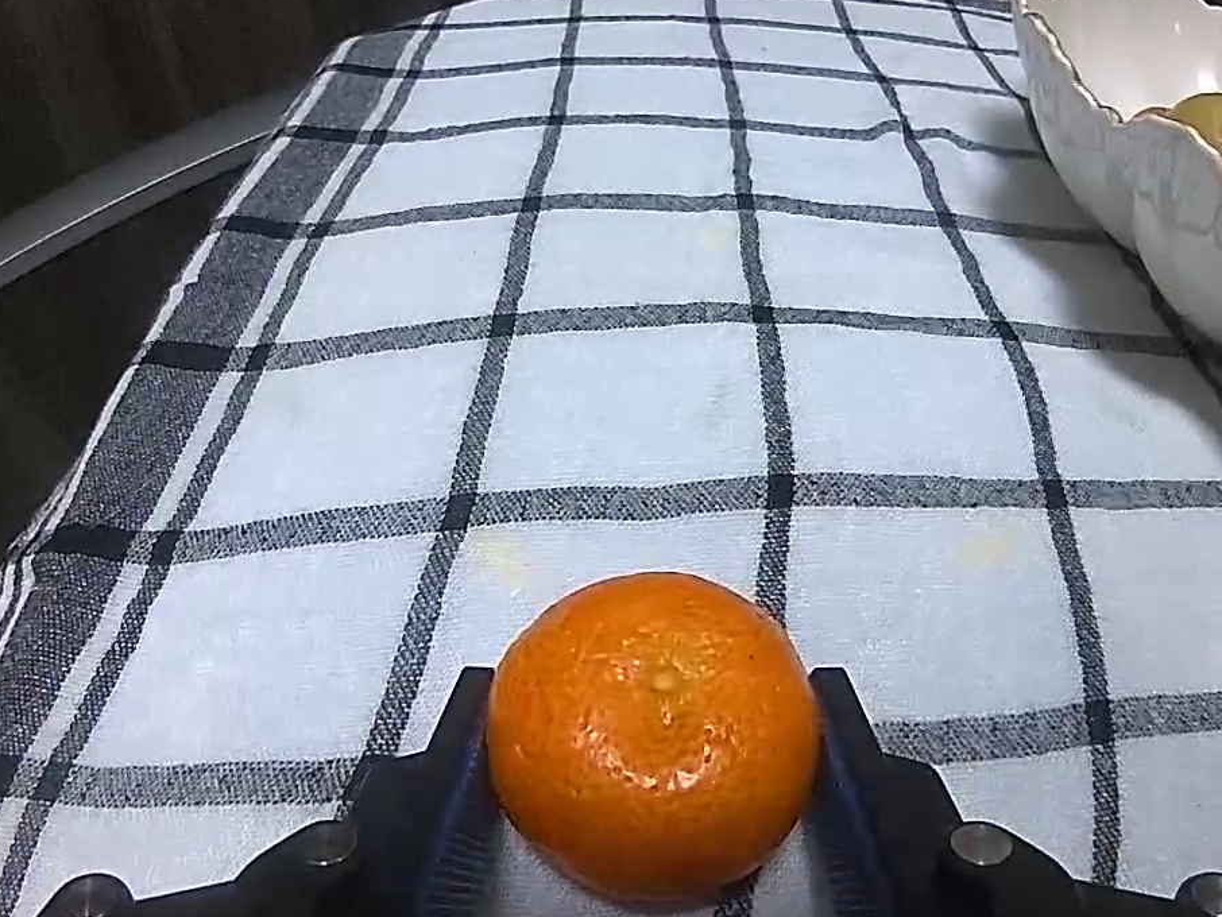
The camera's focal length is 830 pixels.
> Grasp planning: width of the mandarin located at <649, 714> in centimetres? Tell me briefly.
Best guess: 4.2 cm.
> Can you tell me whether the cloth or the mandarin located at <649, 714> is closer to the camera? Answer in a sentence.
Pretty sure it's the mandarin.
